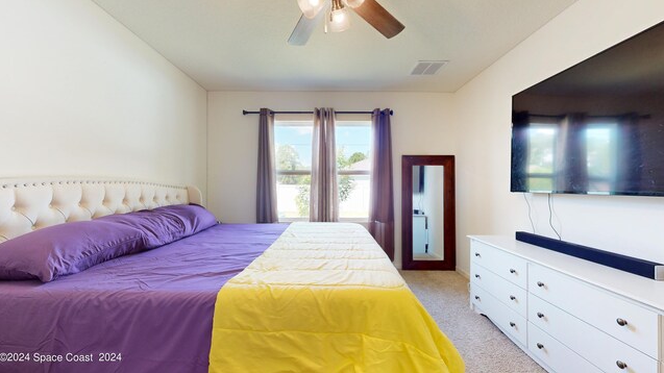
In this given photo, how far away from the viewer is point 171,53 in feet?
8.60

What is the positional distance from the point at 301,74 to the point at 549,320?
3120mm

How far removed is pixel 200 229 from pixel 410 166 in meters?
2.72

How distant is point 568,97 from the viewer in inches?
69.9

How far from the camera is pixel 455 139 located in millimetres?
3643

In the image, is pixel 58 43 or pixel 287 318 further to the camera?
pixel 58 43

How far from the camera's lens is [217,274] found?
1277 mm

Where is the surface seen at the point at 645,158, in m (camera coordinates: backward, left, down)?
(-1.33, -1.64, -0.14)

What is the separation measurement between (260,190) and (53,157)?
81.4 inches

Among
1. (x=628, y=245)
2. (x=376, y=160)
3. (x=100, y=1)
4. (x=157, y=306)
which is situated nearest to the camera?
(x=157, y=306)

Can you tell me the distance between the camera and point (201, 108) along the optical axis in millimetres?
3493

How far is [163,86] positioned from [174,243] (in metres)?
1.75

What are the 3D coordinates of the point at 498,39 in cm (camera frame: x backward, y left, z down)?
(-233, -152, -135)

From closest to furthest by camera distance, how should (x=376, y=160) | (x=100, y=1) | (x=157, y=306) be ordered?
(x=157, y=306), (x=100, y=1), (x=376, y=160)

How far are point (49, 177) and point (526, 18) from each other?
11.7ft

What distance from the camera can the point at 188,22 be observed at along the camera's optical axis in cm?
211

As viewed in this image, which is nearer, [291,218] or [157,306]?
[157,306]

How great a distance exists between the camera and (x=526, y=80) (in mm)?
2327

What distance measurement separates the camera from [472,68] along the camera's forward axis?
9.59 ft

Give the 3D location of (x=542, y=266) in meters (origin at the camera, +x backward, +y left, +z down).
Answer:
(-1.60, -1.32, 0.50)

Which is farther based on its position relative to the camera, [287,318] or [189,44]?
[189,44]

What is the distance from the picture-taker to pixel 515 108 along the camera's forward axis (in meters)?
2.28

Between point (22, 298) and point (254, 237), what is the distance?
1.33 m
